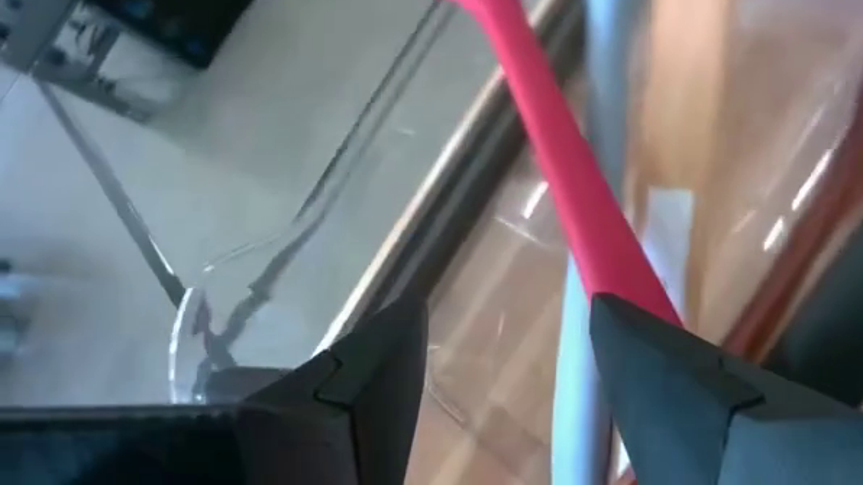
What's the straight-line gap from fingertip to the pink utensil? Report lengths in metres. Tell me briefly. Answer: approx 0.031 meters
